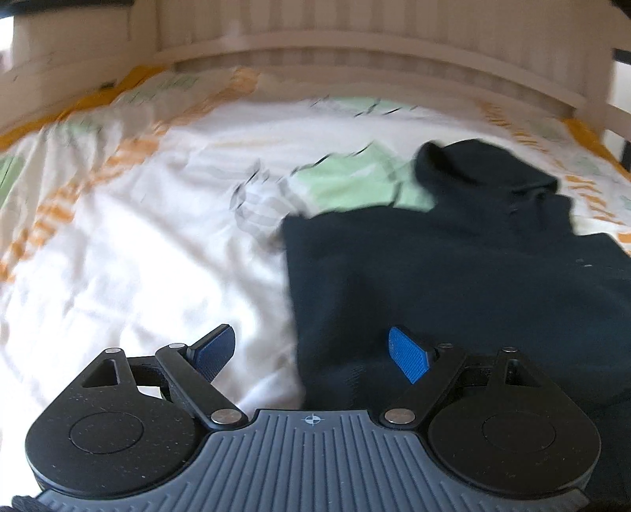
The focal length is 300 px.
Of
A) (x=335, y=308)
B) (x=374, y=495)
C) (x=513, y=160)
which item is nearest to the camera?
(x=374, y=495)

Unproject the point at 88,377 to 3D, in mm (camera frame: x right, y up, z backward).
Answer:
(-71, -36, -68)

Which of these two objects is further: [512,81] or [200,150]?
[512,81]

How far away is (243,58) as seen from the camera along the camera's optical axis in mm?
861

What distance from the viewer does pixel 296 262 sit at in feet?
0.58

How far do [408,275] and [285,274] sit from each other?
7.3 cm

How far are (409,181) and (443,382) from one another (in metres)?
0.30

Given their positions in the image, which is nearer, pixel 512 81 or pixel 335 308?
pixel 335 308

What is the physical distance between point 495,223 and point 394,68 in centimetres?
88.7

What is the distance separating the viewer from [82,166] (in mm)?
356

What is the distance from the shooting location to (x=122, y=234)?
0.733ft

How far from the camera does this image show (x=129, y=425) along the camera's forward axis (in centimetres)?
5.0

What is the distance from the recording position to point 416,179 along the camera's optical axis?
12.04 inches

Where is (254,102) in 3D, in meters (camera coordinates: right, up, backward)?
(-0.144, 0.411, -0.653)

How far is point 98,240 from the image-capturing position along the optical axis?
223 mm

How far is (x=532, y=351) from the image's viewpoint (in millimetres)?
132

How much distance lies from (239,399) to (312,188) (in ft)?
0.69

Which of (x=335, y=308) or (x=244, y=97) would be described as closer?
(x=335, y=308)

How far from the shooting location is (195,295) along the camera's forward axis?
0.17 m

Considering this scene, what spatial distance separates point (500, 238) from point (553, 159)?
19.37 inches

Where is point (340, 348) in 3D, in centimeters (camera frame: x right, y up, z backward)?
(1.3, -3.8, -12.9)

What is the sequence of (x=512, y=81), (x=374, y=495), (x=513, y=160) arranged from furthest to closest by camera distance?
(x=512, y=81) → (x=513, y=160) → (x=374, y=495)

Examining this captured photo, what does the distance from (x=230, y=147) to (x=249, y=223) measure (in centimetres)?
23.6
